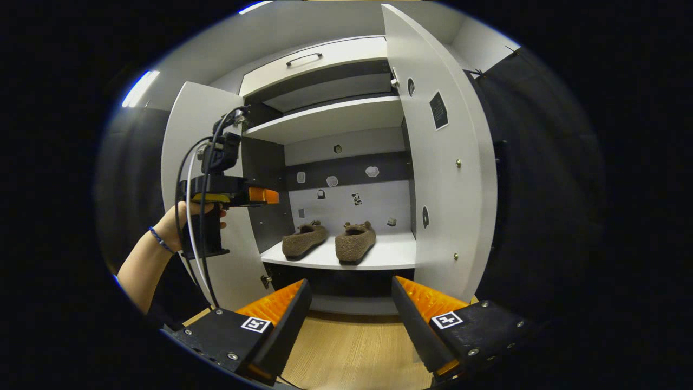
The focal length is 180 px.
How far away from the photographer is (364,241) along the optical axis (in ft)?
1.506

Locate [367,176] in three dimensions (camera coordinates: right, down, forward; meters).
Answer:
(0.083, -0.100, 0.671)

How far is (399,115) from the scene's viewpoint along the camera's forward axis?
0.480 metres

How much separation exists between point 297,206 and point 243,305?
1.721 ft

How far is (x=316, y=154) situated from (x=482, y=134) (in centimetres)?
67.0

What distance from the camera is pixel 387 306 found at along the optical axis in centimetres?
47.5

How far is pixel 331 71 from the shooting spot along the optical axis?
0.394 m

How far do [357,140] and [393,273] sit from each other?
0.640 m

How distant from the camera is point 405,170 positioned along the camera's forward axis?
2.082 feet

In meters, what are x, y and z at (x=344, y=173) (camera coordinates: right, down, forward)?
(-0.009, -0.117, 0.688)

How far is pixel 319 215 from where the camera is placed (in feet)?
2.435

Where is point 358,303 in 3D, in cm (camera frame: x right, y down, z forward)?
(4.2, 42.0, 51.1)

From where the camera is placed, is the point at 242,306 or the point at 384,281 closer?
the point at 242,306

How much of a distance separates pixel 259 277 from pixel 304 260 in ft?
0.661

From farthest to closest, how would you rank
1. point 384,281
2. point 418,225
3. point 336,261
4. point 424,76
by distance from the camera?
1. point 384,281
2. point 336,261
3. point 418,225
4. point 424,76

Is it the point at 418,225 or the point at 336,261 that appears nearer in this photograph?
the point at 418,225

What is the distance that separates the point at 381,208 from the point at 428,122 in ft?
1.689

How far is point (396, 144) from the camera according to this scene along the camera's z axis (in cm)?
62.5

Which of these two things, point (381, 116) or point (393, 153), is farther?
point (393, 153)

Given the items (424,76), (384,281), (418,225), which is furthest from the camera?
(384,281)

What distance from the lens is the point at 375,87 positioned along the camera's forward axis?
1.738 feet

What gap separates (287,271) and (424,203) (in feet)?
2.175

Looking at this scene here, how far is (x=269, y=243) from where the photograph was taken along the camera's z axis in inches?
23.62
